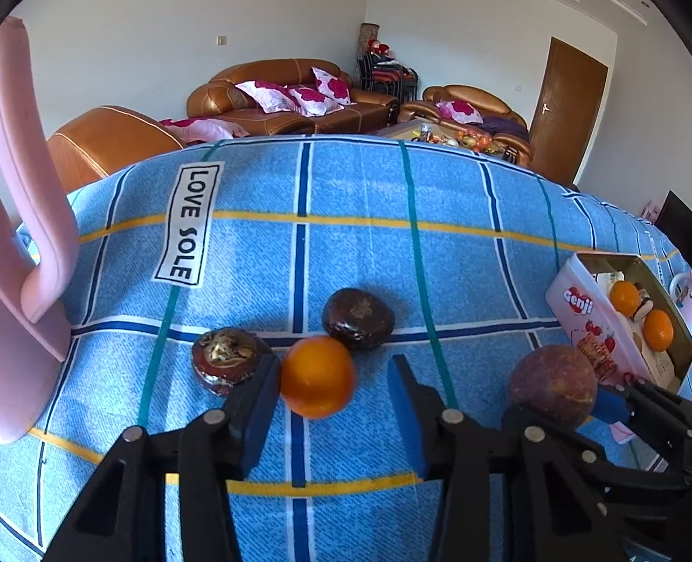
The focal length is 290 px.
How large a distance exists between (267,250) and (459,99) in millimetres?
3783

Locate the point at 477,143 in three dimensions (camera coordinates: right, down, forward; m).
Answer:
(0.870, -0.904, 1.577)

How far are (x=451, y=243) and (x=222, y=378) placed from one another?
174mm

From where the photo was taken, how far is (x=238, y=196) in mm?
178

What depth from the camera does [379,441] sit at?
0.116 m

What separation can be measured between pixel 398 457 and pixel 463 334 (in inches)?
3.38

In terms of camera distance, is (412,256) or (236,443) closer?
(236,443)

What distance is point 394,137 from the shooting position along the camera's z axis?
4.935ft

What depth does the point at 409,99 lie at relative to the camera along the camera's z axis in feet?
10.537

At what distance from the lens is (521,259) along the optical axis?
209 mm

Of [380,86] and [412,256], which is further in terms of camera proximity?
[380,86]

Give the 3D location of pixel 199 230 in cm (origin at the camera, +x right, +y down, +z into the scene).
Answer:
(-9.6, -3.4, 16.8)

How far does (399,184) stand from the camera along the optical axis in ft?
0.663

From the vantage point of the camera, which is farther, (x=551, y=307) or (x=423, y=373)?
(x=551, y=307)

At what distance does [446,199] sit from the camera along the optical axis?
0.208m

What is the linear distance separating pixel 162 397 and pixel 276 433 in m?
0.060

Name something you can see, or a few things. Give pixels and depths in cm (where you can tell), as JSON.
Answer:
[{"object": "orange", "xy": [317, 376], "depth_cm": 10.7}, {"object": "pink plastic chair", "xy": [12, 270]}]

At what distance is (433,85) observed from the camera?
316.3 cm
